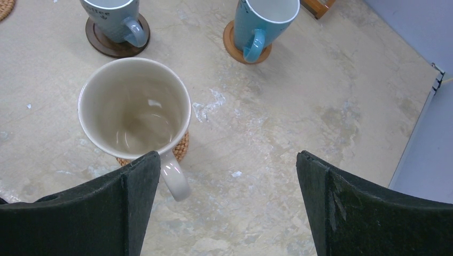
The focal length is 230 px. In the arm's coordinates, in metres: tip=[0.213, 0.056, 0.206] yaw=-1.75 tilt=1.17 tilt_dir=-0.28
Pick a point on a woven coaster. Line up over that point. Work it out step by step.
Woven coaster: at (181, 151)
Spot straight below the gripper: (197, 176)
Gap right in the picture ≈ -0.025 m
Gap up in the picture ≈ 0.035 m
Picture right, in the arm's axes = (cos(yaw), sin(yaw)) = (cos(-1.75), sin(-1.75)) = (-0.178, -0.984)
Picture up, in the arm's axes = (-sin(yaw), cos(yaw)) = (0.984, -0.178)
Move = gap right × picture right + gap up × picture up = -0.025 × (-0.178, -0.984) + 0.035 × (0.984, -0.178) = (0.039, 0.018) m
Target = tip + move = (0.213, 0.056) + (0.039, 0.018) = (0.252, 0.074) m
Length of the move = √(0.039² + 0.018²) = 0.043 m
Lined up already (within 0.02 m)? 0.043 ≥ 0.02, so no
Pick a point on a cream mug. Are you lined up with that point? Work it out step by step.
Cream mug: at (134, 106)
Spot straight below the gripper: (197, 176)
Gap right in the picture ≈ -0.085 m
Gap up in the picture ≈ 0.078 m
Picture right, in the arm's axes = (cos(yaw), sin(yaw)) = (cos(-1.75), sin(-1.75)) = (-0.178, -0.984)
Picture up, in the arm's axes = (-sin(yaw), cos(yaw)) = (0.984, -0.178)
Move = gap right × picture right + gap up × picture up = -0.085 × (-0.178, -0.984) + 0.078 × (0.984, -0.178) = (0.092, 0.070) m
Target = tip + move = (0.213, 0.056) + (0.092, 0.070) = (0.305, 0.126) m
Length of the move = √(0.092² + 0.070²) = 0.116 m
Lined up (within 0.02 m)? 0.116 ≥ 0.02, so no
